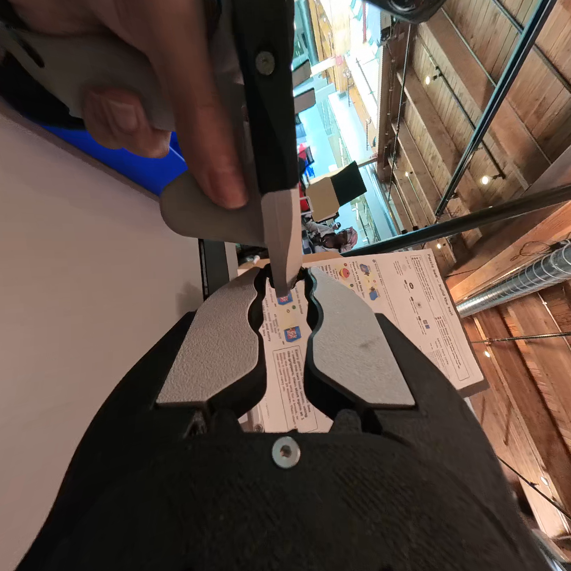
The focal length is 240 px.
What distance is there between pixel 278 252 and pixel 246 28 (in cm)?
6.9

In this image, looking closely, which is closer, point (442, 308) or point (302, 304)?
point (302, 304)

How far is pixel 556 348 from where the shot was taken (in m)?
3.214

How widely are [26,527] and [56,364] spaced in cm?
11.9

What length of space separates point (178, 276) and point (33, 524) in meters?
0.315

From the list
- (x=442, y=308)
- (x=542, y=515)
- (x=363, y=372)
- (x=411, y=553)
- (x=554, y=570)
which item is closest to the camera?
(x=411, y=553)

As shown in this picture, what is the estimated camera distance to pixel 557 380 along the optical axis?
10.420 feet

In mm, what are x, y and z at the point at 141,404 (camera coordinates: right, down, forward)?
(-38, 31, 62)

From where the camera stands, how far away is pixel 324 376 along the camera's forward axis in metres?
0.070

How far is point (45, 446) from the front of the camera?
204 millimetres

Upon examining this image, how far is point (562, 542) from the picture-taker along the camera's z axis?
4013 millimetres

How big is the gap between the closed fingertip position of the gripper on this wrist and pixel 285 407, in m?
0.289

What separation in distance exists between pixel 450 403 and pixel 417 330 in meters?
0.449

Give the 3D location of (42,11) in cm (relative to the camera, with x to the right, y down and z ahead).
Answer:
(-8.4, -9.4, 8.2)

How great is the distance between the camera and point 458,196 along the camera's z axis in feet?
13.916

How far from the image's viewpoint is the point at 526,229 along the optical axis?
2.509 m

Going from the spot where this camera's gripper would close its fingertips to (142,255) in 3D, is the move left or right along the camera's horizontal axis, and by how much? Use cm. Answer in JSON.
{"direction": "left", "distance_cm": 21.7}

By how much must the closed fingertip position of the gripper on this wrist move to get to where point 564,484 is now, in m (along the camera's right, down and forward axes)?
(4.328, 3.087, 3.571)

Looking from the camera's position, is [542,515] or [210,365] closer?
[210,365]

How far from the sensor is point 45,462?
0.657ft

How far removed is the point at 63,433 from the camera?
217 mm

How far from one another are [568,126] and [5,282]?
412.0 centimetres

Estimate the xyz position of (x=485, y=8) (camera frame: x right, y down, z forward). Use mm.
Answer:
(2448, -3387, 2932)

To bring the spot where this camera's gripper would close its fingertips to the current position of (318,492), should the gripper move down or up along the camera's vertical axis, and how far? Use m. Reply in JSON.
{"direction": "down", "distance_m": 0.046}

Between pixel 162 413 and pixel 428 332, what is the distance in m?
0.510

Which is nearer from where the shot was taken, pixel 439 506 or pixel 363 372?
pixel 439 506

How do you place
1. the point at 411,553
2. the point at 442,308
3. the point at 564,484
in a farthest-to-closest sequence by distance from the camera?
the point at 564,484 > the point at 442,308 > the point at 411,553
